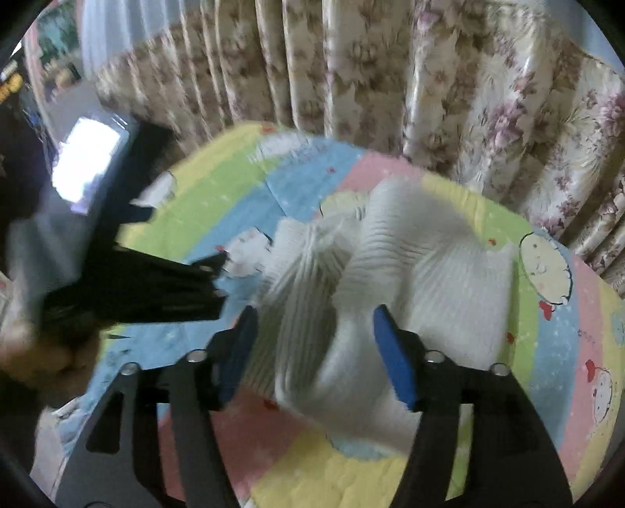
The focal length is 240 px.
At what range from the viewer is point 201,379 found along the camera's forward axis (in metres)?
0.065

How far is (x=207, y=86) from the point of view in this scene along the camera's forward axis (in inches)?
27.12

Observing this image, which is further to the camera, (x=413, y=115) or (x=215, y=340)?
(x=413, y=115)

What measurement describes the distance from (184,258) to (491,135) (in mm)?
601

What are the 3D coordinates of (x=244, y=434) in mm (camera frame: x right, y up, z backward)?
(-59, -160, -158)

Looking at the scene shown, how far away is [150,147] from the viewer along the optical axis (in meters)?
0.078

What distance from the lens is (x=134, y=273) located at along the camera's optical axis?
0.317 feet

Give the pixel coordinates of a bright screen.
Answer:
[90, 164]

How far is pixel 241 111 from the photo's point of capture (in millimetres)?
652

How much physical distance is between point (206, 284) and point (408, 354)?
11.8 centimetres

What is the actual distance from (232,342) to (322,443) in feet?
0.488

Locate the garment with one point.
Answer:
[430, 274]

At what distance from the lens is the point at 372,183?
13.78 inches

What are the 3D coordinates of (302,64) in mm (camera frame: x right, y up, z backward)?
(-29, 504, -512)

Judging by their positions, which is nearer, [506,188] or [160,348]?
[160,348]

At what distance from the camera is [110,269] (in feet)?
0.274

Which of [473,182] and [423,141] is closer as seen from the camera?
[473,182]

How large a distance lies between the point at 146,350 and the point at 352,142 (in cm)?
64.3

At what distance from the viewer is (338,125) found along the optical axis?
562mm
